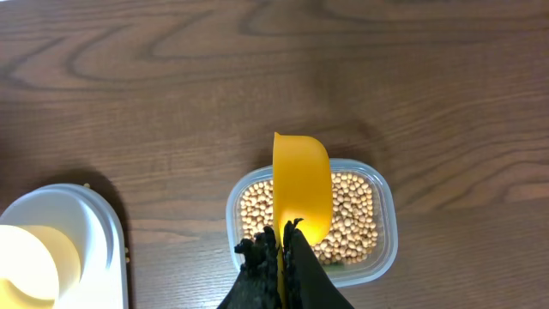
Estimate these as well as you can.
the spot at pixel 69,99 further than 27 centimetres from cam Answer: Yes
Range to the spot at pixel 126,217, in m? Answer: 0.353
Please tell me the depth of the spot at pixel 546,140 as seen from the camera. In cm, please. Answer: 32.6
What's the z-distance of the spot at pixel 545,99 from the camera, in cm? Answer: 32.8
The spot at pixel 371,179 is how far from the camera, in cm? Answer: 27.0
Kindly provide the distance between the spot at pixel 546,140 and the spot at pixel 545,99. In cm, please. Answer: 4.9
